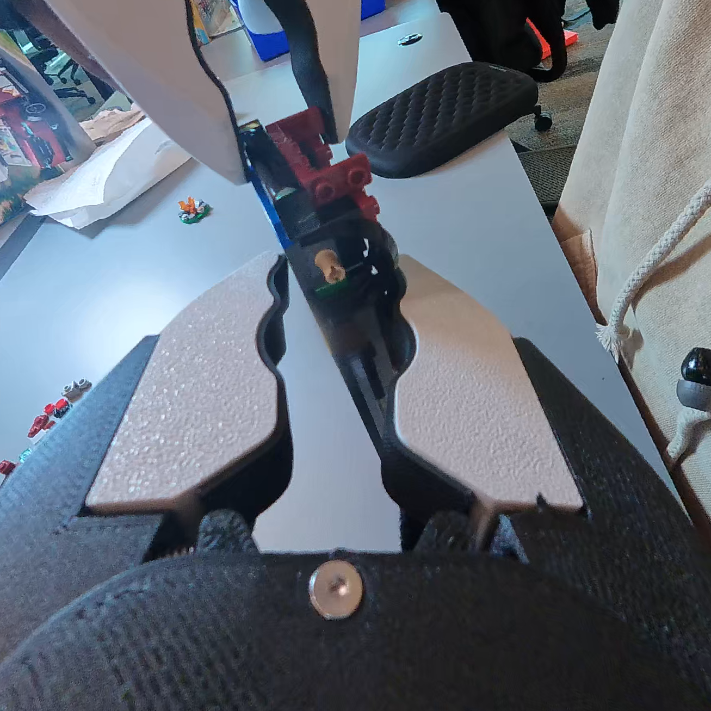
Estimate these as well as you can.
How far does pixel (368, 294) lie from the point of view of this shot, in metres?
~0.110 metres
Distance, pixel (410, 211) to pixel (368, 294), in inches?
~10.5 inches
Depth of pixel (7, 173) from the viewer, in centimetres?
~54.5 centimetres
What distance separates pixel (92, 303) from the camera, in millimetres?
~401 millimetres
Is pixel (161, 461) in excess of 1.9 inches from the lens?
Yes
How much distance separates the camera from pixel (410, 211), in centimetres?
~35.2 centimetres
